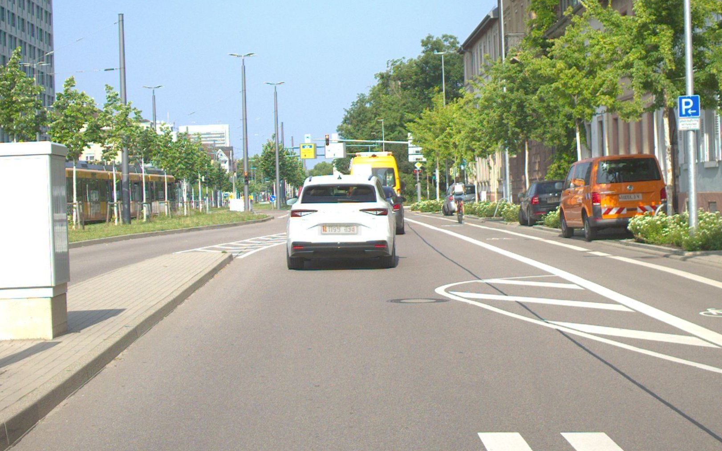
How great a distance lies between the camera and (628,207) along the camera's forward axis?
117ft

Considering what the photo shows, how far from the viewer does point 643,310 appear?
17934 mm

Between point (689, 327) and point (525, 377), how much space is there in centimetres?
451

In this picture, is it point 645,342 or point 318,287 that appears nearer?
point 645,342

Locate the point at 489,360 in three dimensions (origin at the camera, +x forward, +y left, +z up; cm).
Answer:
(1331, -112, -117)

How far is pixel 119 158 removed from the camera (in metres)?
65.2

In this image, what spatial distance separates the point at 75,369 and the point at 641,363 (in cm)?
475

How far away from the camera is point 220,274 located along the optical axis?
925 inches

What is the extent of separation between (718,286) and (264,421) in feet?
42.1

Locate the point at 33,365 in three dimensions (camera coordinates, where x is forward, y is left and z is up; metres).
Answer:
(12.39, 2.67, -1.13)

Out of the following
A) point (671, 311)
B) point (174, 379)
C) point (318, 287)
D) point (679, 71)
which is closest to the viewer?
point (174, 379)

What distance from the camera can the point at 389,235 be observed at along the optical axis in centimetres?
2467

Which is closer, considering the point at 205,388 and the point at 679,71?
the point at 205,388

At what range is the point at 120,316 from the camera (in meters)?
16.6

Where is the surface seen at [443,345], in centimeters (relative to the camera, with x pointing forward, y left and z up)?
(1463, -79, -114)

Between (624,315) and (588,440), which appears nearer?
(588,440)

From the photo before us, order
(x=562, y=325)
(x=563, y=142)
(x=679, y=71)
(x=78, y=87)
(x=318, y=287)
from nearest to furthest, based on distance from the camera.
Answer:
1. (x=562, y=325)
2. (x=318, y=287)
3. (x=679, y=71)
4. (x=78, y=87)
5. (x=563, y=142)

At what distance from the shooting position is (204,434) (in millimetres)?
9602

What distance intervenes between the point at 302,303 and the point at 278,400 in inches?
329

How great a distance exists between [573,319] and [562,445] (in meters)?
7.85

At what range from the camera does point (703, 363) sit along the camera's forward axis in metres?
13.1

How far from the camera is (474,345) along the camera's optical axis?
1455 centimetres

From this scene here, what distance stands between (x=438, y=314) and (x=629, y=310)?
2288 mm
